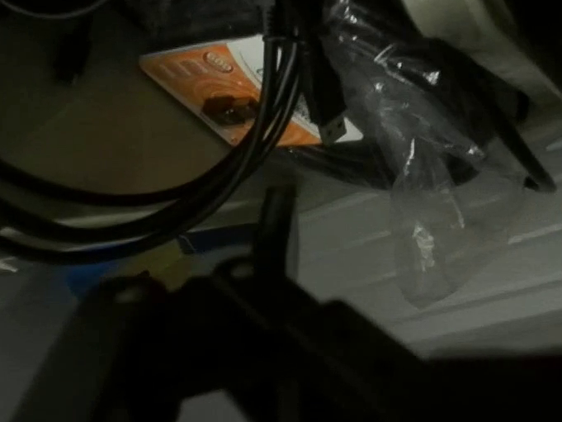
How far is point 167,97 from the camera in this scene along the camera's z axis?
1.179 ft

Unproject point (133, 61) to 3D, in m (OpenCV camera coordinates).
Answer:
(-0.079, -0.081, 0.339)

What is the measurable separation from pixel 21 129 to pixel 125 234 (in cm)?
6.6

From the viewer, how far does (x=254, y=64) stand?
11.99 inches

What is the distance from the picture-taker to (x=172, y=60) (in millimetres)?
328

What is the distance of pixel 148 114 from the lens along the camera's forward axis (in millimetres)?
348

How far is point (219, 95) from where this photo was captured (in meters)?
0.338

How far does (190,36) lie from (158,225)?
0.330 ft

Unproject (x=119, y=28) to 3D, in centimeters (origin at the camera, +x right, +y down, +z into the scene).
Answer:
(-8.4, -9.7, 33.1)

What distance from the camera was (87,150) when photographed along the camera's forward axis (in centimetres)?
31.3

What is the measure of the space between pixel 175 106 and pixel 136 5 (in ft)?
0.213

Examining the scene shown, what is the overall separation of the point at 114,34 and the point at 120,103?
0.036 metres

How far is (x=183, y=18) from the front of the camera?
31.0 cm

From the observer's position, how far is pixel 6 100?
273 mm
